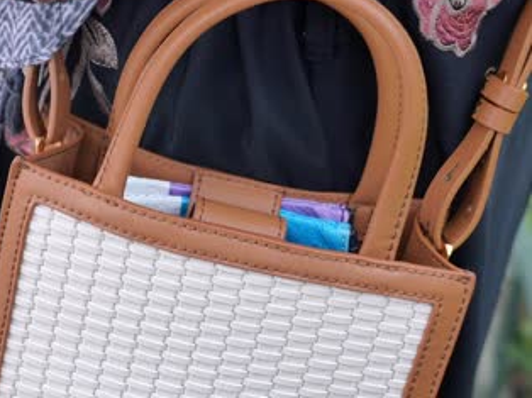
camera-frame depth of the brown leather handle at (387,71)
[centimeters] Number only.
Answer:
84.0
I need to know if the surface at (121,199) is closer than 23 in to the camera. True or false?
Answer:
false
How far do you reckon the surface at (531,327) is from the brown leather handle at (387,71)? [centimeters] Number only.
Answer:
61.0
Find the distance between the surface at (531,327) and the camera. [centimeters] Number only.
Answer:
140.0
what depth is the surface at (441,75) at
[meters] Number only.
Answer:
0.854
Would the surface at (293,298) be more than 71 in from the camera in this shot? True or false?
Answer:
false
